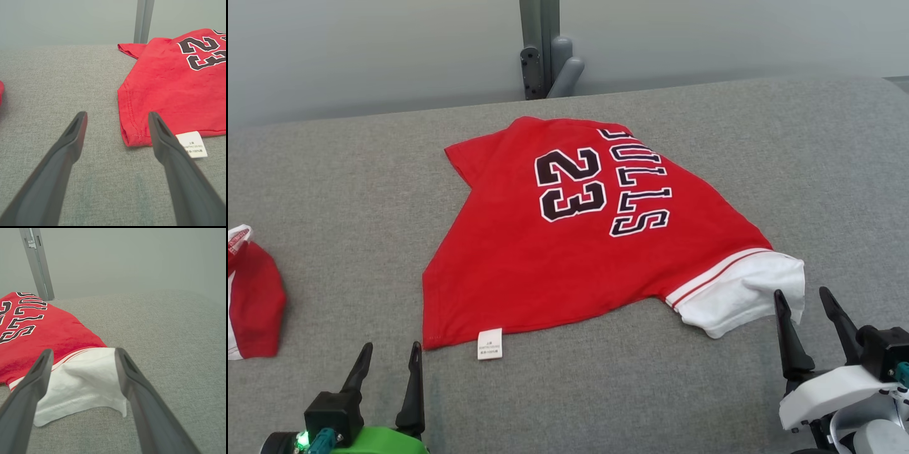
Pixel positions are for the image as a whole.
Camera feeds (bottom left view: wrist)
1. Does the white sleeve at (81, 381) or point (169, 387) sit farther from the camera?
point (169, 387)
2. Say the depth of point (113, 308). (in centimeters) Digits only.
34.7
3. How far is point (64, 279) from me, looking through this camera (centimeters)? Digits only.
60.7
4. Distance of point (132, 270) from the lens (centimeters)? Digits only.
63.9
